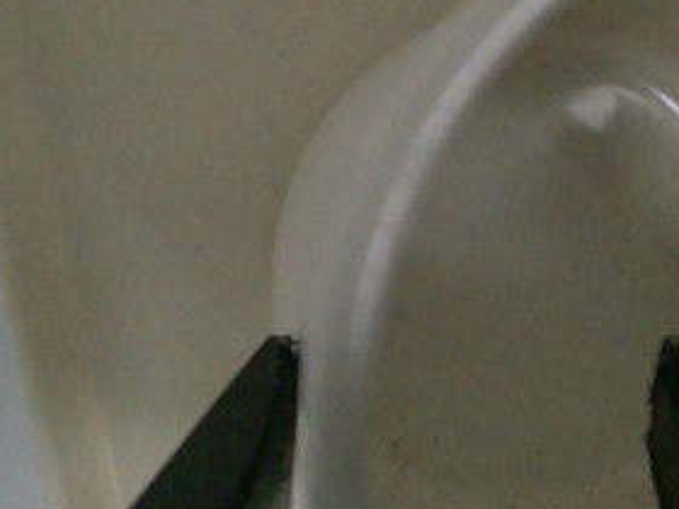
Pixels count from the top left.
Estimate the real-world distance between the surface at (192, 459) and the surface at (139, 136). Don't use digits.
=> Eight centimetres.
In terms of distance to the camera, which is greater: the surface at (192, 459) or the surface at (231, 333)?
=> The surface at (231, 333).
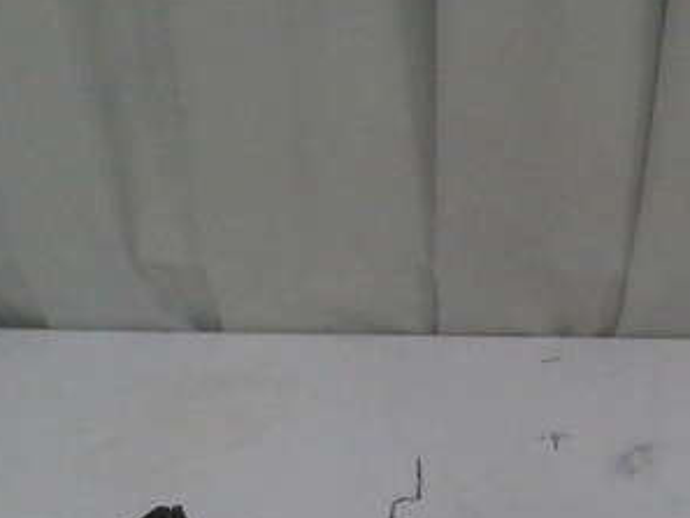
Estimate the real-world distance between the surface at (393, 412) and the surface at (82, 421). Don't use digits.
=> Eighteen centimetres.
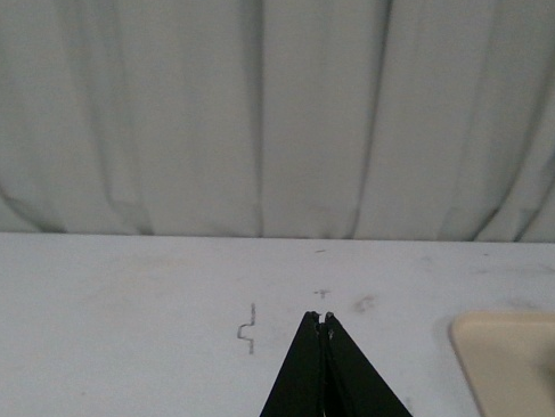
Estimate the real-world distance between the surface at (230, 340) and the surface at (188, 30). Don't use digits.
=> Thirty centimetres.
